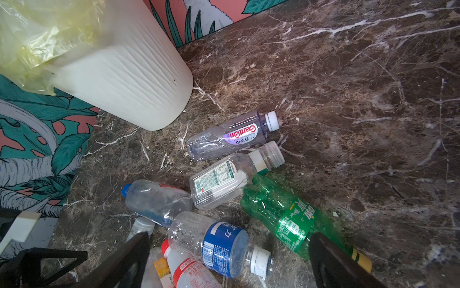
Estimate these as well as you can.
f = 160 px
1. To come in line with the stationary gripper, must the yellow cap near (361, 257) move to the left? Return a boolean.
True
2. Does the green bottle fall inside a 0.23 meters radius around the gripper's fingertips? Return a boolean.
True
